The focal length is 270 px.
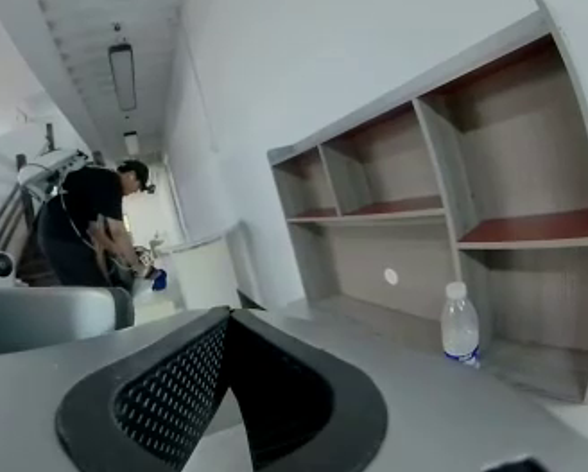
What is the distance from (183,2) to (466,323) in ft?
7.977

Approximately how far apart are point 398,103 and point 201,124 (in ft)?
5.895

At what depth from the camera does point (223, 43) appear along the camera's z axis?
121.0cm

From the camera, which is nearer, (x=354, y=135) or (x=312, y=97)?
(x=354, y=135)

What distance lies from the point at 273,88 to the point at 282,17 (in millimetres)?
289

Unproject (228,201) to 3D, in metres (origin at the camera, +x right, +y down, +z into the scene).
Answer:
(-0.471, -0.240, 1.912)

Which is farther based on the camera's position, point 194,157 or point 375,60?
point 194,157

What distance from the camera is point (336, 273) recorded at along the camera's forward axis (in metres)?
1.048

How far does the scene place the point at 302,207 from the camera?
1.005 metres

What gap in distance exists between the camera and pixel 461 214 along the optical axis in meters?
0.480

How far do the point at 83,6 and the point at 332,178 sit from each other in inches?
83.72

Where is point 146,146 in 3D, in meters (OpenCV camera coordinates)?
(-2.332, -1.378, 3.678)

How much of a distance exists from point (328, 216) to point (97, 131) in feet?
12.695

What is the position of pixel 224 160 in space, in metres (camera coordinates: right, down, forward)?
(-0.459, -0.504, 1.728)

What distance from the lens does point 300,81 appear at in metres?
0.848

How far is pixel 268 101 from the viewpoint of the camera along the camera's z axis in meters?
1.059

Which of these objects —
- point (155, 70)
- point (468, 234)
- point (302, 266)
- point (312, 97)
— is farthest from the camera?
point (155, 70)

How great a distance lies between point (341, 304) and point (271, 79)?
902 mm

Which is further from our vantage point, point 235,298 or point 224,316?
point 235,298

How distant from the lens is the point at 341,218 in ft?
2.351

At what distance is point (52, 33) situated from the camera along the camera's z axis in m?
1.133

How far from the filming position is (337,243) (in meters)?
0.980

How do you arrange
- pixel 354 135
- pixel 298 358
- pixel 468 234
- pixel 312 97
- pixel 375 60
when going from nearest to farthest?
1. pixel 298 358
2. pixel 468 234
3. pixel 375 60
4. pixel 354 135
5. pixel 312 97
